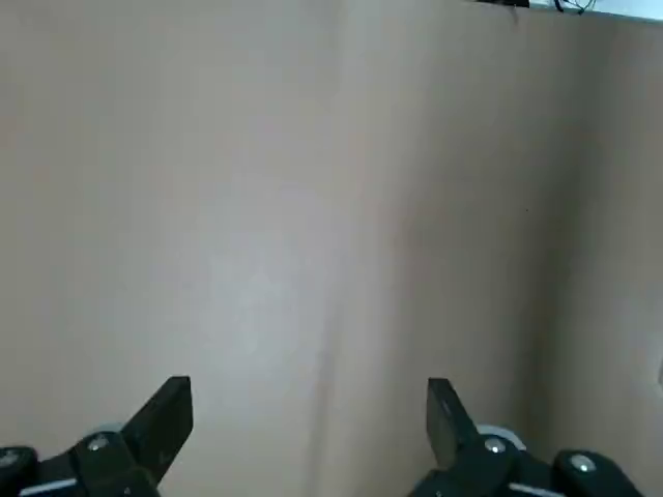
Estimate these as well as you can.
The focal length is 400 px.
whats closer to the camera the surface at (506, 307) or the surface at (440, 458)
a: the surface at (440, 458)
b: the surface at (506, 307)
a

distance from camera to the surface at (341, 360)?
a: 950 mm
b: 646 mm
b

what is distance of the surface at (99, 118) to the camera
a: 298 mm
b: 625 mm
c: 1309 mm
b

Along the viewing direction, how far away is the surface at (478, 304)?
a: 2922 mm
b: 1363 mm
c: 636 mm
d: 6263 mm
c

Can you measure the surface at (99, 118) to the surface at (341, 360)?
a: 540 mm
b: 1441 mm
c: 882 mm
a

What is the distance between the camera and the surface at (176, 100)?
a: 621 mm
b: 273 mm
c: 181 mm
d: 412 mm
a

